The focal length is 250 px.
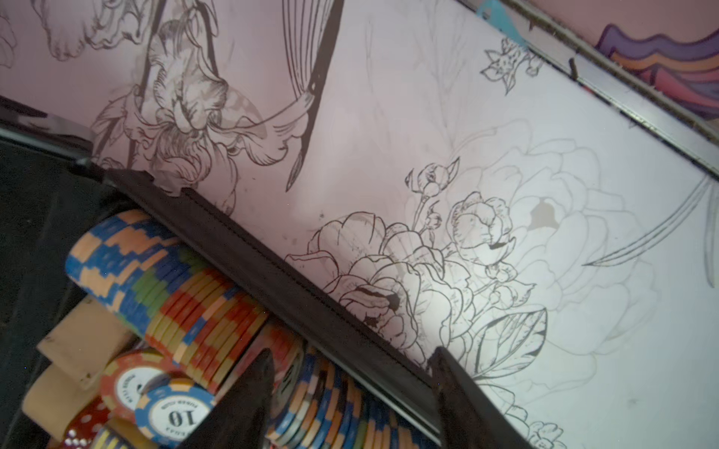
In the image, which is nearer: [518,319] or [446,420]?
[446,420]

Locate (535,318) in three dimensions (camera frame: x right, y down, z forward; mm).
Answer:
(86, 43, 119)

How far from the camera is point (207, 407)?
0.113m

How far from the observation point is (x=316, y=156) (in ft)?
0.401

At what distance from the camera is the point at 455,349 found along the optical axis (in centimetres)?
12.7

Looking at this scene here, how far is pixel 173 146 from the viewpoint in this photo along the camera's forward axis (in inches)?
5.30

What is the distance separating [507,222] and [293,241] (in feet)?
0.336

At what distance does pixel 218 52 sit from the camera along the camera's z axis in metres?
0.123

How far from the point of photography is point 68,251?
0.363 feet

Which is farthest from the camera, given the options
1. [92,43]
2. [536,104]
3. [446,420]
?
[92,43]

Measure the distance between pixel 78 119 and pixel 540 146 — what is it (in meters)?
0.238

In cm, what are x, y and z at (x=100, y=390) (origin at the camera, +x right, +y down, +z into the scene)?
(-11.7, 7.3, 11.6)

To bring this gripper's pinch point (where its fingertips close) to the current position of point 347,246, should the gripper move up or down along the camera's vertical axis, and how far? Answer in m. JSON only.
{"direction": "up", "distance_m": 0.039}

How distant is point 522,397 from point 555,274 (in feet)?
0.198

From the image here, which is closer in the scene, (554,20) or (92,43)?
(554,20)

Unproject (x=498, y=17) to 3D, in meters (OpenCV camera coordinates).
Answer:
(0.059, -0.077, 0.102)

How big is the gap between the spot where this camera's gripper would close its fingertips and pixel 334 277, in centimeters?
4.4

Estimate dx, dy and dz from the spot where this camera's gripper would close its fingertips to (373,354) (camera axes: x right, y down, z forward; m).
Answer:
(0.009, 0.007, 0.021)

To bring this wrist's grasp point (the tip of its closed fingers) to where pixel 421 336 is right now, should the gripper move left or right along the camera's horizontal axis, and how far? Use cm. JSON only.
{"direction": "right", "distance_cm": 3.4}

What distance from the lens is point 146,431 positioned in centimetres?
11.7

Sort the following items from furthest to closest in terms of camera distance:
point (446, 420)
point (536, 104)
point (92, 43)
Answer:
point (92, 43) → point (536, 104) → point (446, 420)

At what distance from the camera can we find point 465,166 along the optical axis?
11.2cm

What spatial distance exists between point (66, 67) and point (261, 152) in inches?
4.77

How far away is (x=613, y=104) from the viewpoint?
0.101 m

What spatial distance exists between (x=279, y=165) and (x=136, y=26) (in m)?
0.099

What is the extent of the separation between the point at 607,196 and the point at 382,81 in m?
0.106

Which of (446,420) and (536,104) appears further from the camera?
(536,104)
